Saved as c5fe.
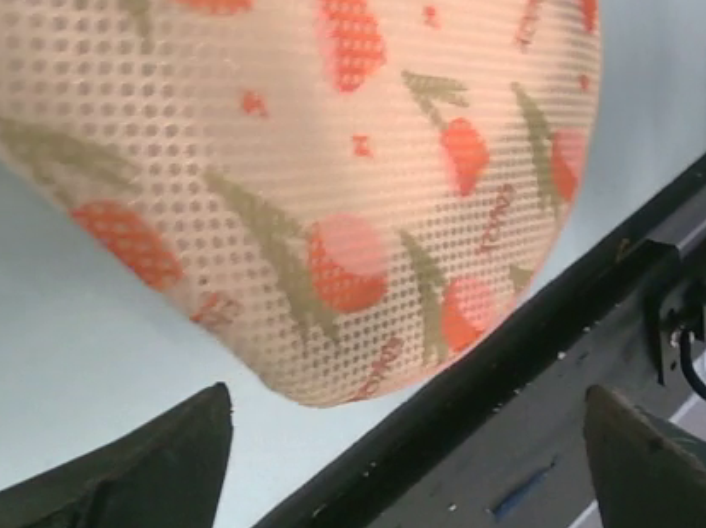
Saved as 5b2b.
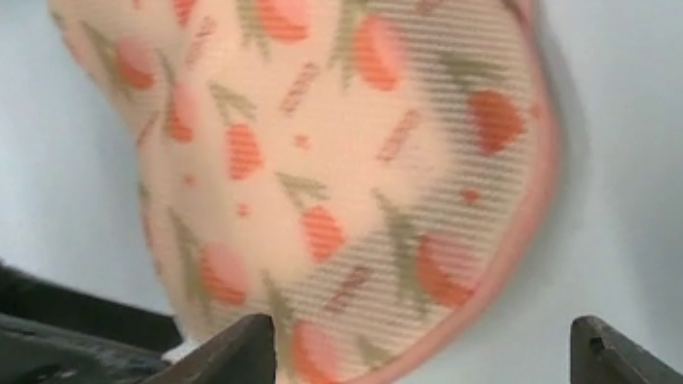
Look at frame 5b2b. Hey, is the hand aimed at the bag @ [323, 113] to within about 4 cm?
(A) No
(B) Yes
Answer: (A) No
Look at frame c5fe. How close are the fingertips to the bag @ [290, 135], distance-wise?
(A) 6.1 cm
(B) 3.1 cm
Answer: (A) 6.1 cm
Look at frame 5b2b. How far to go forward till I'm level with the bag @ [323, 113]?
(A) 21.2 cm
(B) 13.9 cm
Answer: (B) 13.9 cm
